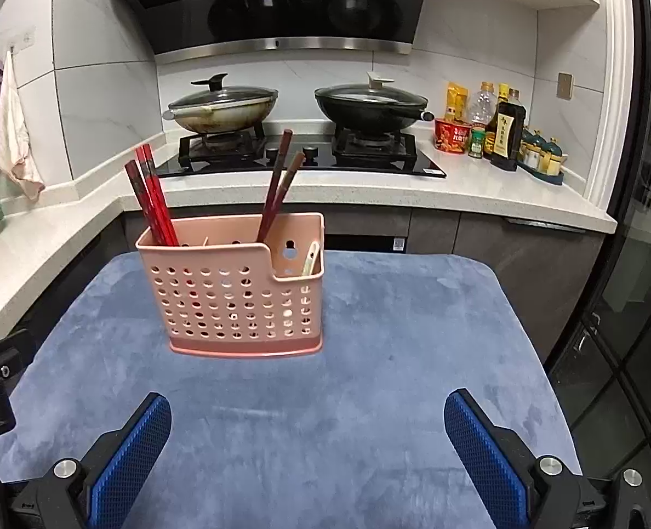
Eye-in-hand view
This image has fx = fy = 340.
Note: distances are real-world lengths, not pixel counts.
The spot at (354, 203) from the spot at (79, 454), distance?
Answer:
653 mm.
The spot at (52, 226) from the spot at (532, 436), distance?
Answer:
907 mm.
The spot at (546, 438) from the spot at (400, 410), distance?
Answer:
172 mm.
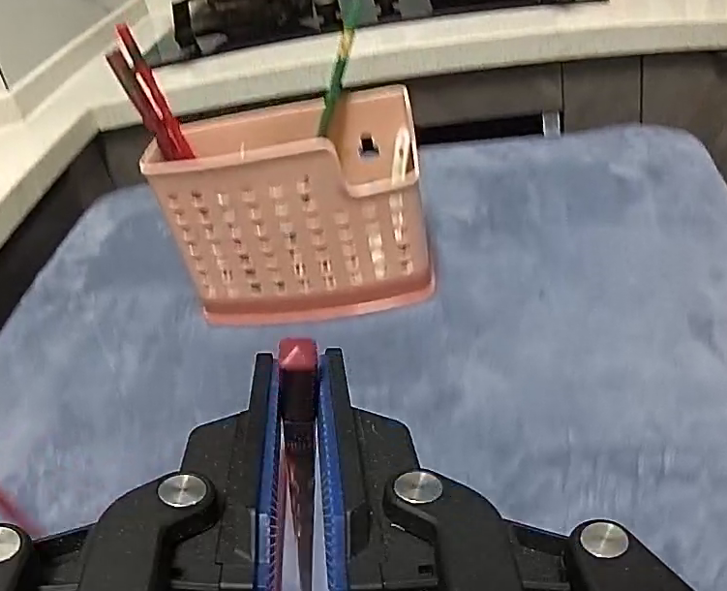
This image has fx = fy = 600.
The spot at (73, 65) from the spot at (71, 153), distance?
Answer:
315 mm.
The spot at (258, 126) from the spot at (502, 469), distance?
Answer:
287 mm.
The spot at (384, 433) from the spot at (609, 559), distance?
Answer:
44 mm.
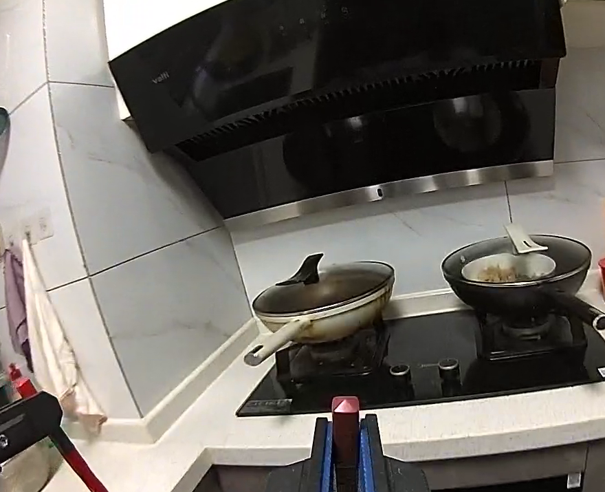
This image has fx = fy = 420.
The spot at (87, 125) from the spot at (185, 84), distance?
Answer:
217 mm.
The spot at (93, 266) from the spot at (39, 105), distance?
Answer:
350 mm.
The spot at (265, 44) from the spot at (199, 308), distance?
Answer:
641 mm.
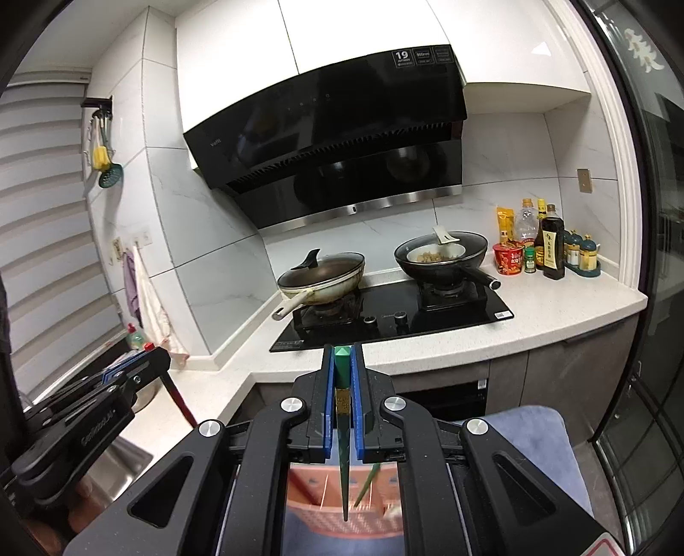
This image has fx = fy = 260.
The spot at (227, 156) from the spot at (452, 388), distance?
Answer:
989 mm.
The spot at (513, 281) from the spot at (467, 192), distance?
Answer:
414 mm.
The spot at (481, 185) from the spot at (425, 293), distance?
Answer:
540 mm.
